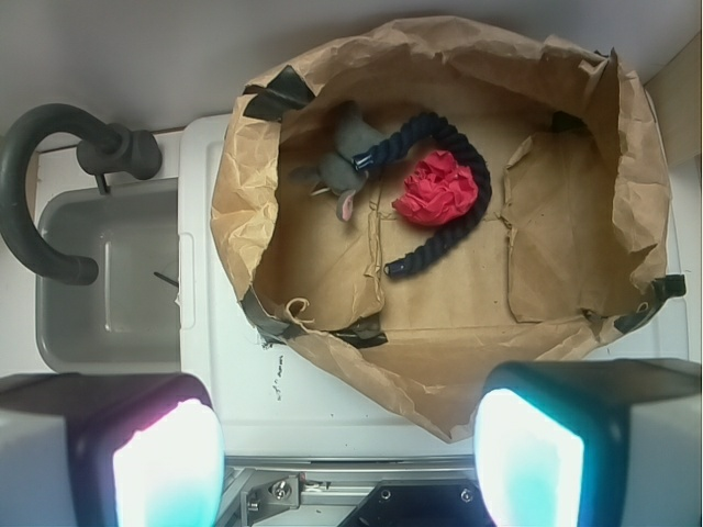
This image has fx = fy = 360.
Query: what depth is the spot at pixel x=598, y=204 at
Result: ~0.262 metres
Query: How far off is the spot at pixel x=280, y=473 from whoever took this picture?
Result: ~0.285 metres
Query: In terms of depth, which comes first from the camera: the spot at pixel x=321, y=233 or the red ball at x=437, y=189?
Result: The red ball at x=437, y=189
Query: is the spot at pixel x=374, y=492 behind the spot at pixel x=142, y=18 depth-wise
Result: Yes
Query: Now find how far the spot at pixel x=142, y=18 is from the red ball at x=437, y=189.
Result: ~0.222 metres
